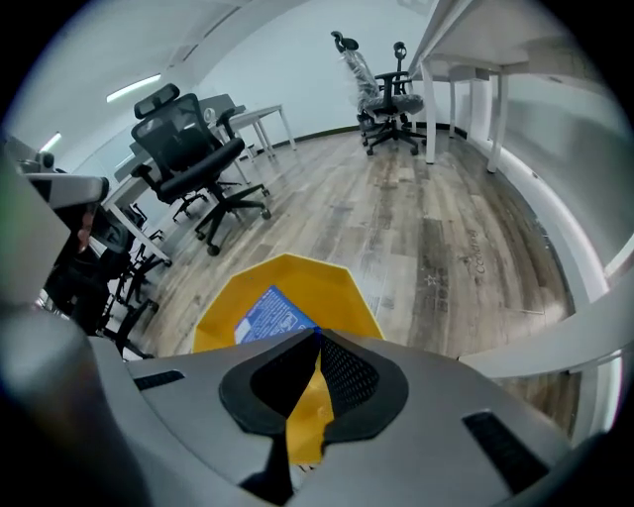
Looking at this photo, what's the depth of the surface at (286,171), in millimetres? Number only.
1403
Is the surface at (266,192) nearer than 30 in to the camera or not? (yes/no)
No.
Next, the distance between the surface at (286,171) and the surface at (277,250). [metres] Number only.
1.131
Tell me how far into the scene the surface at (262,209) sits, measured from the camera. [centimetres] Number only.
84.2
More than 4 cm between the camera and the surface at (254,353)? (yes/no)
Yes.
